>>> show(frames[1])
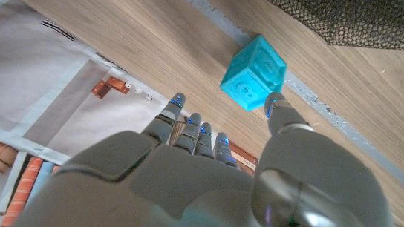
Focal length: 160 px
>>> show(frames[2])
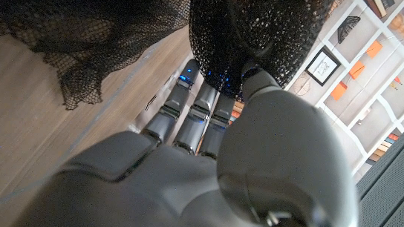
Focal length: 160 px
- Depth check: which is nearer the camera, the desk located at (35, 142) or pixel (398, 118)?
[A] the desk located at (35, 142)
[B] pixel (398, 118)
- [A] the desk located at (35, 142)
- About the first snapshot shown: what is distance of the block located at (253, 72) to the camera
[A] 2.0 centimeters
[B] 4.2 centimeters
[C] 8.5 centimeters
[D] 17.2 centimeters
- [D] 17.2 centimeters
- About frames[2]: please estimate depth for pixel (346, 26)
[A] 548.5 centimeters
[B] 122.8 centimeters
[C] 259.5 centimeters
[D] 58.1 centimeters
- [D] 58.1 centimeters
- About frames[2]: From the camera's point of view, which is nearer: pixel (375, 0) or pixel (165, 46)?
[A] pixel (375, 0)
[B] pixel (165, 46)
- [B] pixel (165, 46)
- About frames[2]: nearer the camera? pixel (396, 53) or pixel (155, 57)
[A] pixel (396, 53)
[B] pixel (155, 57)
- [B] pixel (155, 57)
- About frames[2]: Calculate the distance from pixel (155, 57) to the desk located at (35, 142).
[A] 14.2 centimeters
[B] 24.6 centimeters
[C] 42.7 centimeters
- [B] 24.6 centimeters
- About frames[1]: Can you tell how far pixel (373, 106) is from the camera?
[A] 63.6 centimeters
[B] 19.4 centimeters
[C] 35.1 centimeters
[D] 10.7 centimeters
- [B] 19.4 centimeters
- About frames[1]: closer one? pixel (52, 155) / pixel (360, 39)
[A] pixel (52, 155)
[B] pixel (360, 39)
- [B] pixel (360, 39)
